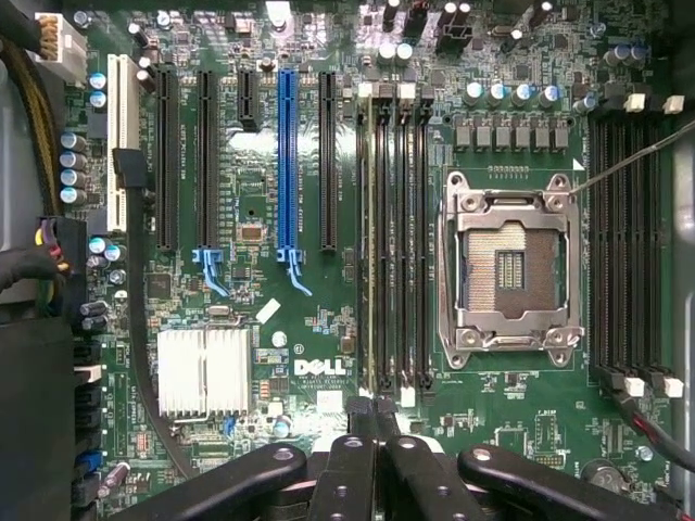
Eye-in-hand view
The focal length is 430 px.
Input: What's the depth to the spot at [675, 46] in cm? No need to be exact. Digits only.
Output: 23
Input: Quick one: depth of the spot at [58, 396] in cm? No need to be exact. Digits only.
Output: 18
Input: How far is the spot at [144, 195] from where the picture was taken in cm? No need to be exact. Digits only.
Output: 21
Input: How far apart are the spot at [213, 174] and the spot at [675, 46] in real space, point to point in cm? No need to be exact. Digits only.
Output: 26
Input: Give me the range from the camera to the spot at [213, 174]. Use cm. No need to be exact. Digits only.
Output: 22
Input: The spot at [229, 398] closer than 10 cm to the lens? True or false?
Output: false
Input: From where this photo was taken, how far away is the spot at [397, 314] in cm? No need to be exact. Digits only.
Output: 22
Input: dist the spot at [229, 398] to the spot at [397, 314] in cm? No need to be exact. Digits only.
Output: 9
